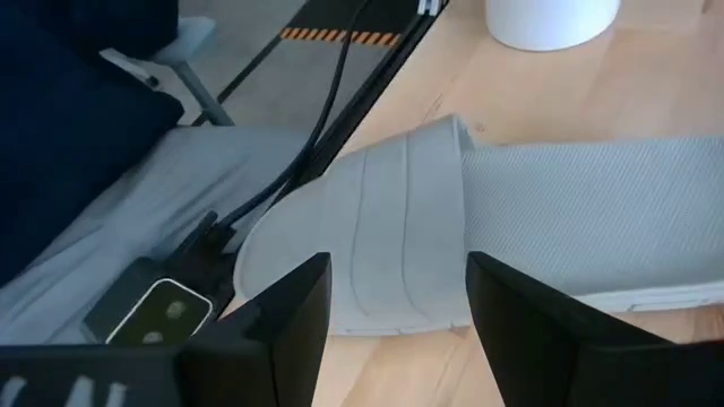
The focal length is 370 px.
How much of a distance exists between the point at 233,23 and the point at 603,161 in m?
2.690

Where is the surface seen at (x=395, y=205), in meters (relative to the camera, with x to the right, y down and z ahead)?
(0.011, 0.000, 0.158)

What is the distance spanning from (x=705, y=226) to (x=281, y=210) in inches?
8.12

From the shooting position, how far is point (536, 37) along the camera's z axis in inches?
10.39

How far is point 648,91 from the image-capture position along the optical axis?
22.5 centimetres

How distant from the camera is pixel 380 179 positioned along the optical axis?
16.9 cm

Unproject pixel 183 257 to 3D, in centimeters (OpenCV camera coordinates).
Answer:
(-10.2, 2.9, 20.0)

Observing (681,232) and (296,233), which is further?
(296,233)

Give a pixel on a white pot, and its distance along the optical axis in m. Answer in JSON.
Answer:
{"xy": [552, 20], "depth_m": 0.252}

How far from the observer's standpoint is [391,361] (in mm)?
183

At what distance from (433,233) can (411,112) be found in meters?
0.152

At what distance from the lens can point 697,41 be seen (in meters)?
0.235

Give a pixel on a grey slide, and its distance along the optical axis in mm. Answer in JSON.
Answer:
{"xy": [454, 231], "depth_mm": 140}

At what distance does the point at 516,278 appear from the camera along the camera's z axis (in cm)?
8.5

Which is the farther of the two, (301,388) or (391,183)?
(391,183)

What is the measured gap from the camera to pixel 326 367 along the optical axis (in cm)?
19.0

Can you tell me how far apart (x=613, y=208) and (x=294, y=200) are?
0.165 m

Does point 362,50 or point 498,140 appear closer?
point 498,140

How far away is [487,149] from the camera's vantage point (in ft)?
0.677
